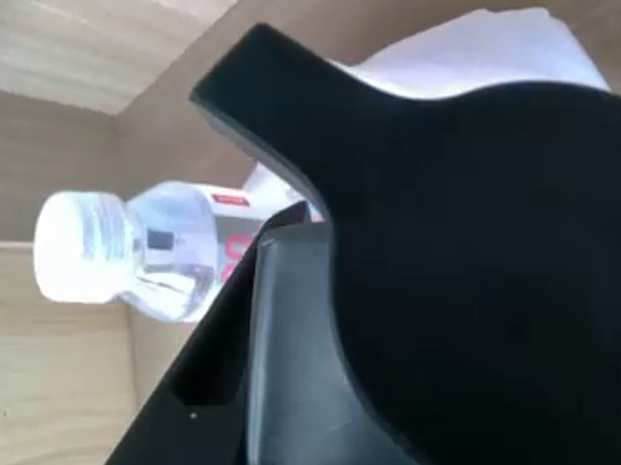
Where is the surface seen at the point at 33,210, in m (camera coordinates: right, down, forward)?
(-0.249, -0.019, 0.590)

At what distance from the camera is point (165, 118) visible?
1.992 feet

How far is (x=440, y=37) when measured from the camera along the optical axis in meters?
0.290

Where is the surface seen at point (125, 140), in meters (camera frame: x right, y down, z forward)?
(-0.190, -0.097, 0.666)

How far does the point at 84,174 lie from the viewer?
62.9cm

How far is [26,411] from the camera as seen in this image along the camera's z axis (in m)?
0.547

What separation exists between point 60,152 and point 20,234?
0.301ft

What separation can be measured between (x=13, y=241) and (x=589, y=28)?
507 mm

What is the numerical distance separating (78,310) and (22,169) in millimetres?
140

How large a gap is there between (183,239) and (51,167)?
435 mm

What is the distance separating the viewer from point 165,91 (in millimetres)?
611

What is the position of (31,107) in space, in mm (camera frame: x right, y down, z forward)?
(-261, -119, 617)

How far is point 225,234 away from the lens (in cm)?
24.0

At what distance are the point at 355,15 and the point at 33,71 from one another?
0.323 meters

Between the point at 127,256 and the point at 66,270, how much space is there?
2.0 cm

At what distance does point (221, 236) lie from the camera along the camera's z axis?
238mm

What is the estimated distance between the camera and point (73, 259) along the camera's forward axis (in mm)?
215

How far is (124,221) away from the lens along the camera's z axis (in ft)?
0.730
